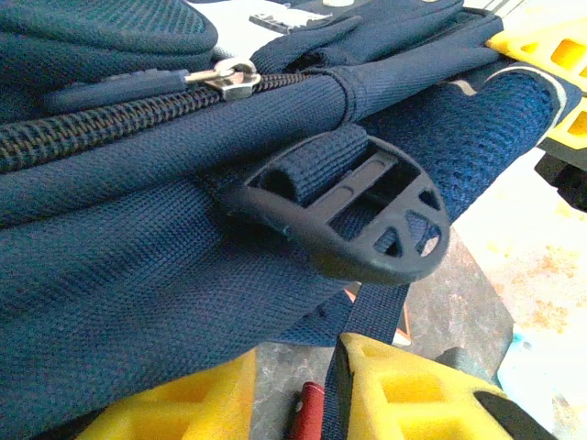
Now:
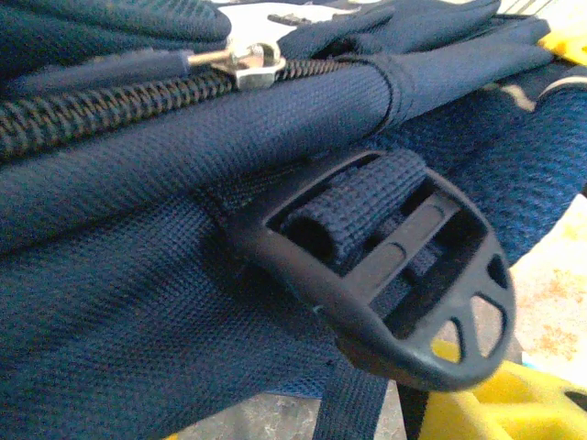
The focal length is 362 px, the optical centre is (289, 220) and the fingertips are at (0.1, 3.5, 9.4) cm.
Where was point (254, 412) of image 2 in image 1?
[254, 355]
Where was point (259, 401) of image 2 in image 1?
[258, 347]
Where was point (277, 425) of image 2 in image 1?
[274, 368]
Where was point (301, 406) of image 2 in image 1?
[296, 354]
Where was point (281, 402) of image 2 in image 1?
[277, 349]
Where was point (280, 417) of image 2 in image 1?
[276, 361]
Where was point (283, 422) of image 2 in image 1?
[280, 365]
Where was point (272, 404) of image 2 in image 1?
[269, 350]
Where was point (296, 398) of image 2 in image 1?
[292, 345]
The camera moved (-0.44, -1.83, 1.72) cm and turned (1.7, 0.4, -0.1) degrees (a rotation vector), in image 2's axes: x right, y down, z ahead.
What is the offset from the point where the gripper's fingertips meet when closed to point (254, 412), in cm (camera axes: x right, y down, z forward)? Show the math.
In image 1: (254, 355)
Lens distortion: small
Without the rotation = (254, 355) rotated by (-1.7, -0.4, 0.1) degrees = (251, 367)
Parallax in y = 367 − 412 = -45 px
Pixels from centre = 367 − 220 = 147 px
Depth = (focal length × move down − pixels from centre × move ahead) ÷ parallax = (362 × (-1.83) − 147 × 1.72) ÷ (-45) = (-662.46 − 252.84) ÷ (-45) = -915.3 ÷ (-45) = 20.3 cm
Right of the camera = (x − centre x) × depth ÷ focal length = (254 − 289) × 20.3 ÷ 362 = -2.0 cm
Down from the camera = (y − centre y) × depth ÷ focal length = (412 − 220) × 20.3 ÷ 362 = 10.8 cm
From the fingertips = (right, down, depth) − fingertips = (-2.0, 10.8, 20.3) − (0.1, 3.5, 9.4) = (-2.1, 7.3, 10.9) cm
Between the fingers? no
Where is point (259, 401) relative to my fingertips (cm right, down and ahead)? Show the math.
In image 1: (258, 347)
Lens distortion: small
Without the rotation = (258, 347) rotated by (-1.7, -0.4, 0.1) degrees = (255, 359)
Parallax in y = 359 − 401 = -42 px
Pixels from centre = 359 − 220 = 139 px
Depth = (focal length × move down − pixels from centre × move ahead) ÷ parallax = (362 × (-1.83) − 139 × 1.72) ÷ (-42) = (-662.46 − 239.08) ÷ (-42) = -901.54 ÷ (-42) = 21.5 cm
Right of the camera = (x − centre x) × depth ÷ focal length = (259 − 289) × 21.5 ÷ 362 = -1.8 cm
Down from the camera = (y − centre y) × depth ÷ focal length = (401 − 220) × 21.5 ÷ 362 = 10.8 cm
From the fingertips = (right, down, depth) − fingertips = (-1.8, 10.8, 21.5) − (0.1, 3.5, 9.4) = (-1.9, 7.3, 12.1) cm
Between the fingers? no
